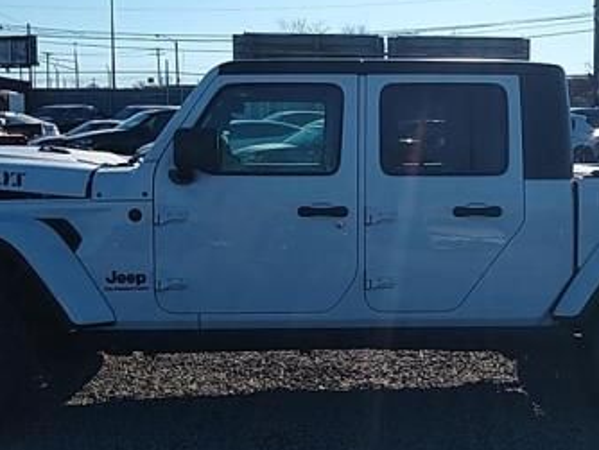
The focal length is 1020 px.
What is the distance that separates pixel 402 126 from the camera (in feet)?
18.0

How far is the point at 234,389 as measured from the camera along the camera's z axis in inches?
256

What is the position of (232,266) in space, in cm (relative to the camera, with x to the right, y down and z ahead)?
(-35, 22, 542)

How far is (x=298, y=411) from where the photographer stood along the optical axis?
19.9 feet

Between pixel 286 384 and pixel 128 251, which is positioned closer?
pixel 128 251

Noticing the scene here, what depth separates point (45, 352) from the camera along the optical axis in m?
5.64

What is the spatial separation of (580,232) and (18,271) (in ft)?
9.85

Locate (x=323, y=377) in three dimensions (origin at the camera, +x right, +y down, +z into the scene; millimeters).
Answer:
(162, 1010, 6738)

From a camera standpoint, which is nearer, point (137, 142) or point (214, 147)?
point (214, 147)

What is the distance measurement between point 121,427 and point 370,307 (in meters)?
1.61

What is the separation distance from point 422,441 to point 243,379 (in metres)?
1.63

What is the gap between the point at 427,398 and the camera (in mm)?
6270

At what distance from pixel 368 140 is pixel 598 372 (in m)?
1.80

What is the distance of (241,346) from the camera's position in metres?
5.51

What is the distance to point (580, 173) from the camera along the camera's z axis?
586 cm

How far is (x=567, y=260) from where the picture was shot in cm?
546

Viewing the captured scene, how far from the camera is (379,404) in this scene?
619cm

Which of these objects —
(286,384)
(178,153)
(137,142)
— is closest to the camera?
(178,153)

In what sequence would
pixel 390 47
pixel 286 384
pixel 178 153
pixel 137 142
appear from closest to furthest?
1. pixel 178 153
2. pixel 286 384
3. pixel 390 47
4. pixel 137 142

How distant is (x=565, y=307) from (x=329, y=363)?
2099mm

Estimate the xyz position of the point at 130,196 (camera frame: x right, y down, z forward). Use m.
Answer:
(-0.89, -0.15, 5.42)

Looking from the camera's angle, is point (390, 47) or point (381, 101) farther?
point (390, 47)

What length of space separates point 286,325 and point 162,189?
0.98 metres
